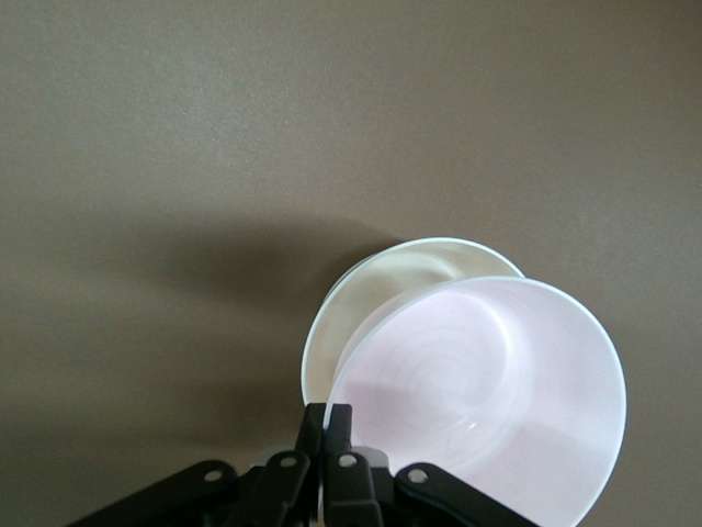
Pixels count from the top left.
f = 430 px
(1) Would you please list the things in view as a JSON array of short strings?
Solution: ["pinkish-white round container", "cream round container", "black gripper fingers", "plain brownish-grey surface"]
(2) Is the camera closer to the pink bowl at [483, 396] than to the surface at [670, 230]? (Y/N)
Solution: Y.
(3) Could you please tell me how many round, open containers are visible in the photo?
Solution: Two containers
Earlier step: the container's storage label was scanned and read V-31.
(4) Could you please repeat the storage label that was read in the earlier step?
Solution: V-31
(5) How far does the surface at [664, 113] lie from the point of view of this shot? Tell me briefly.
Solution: 0.242m or so.
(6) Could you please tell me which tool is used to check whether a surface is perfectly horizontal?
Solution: A spirit level
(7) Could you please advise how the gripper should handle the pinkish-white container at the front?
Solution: Grip it gently by the rim and lift it slowly so that it does not bend or knock the container behind it.
